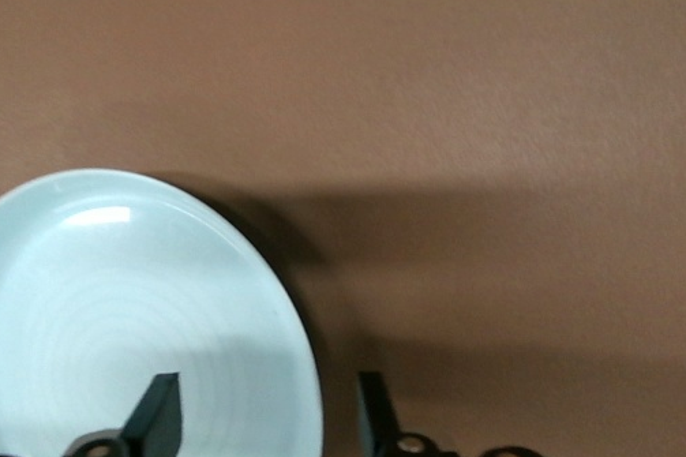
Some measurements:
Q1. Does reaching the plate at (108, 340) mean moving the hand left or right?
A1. Easy: left.

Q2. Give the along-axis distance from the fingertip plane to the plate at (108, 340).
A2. 0.070 meters more.

